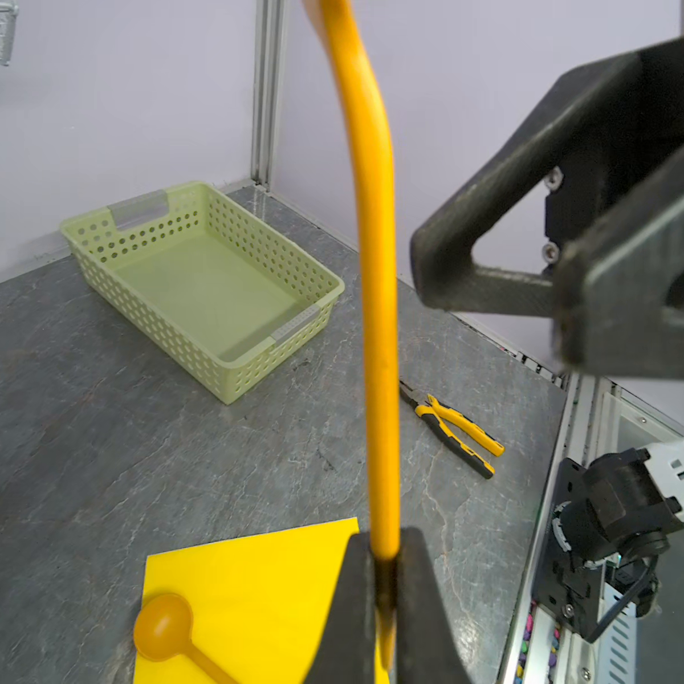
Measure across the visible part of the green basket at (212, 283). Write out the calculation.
Real size ≈ 22.3 cm
Opposite edges: (143, 331), (248, 212)
Size in pixels = √((248 - 143)² + (331 - 212)²) = 159 px
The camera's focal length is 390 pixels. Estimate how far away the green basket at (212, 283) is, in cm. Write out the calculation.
Distance from the camera = focal length × real size / size in pixels = 390 × 22.3 / 159 = 54.7 cm
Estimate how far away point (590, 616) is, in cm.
40.9
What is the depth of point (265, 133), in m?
0.767
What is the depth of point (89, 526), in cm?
35.0
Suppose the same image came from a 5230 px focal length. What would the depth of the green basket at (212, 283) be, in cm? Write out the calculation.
Distance from the camera = focal length × real size / size in pixels = 5230 × 22.3 / 159 = 733.5 cm
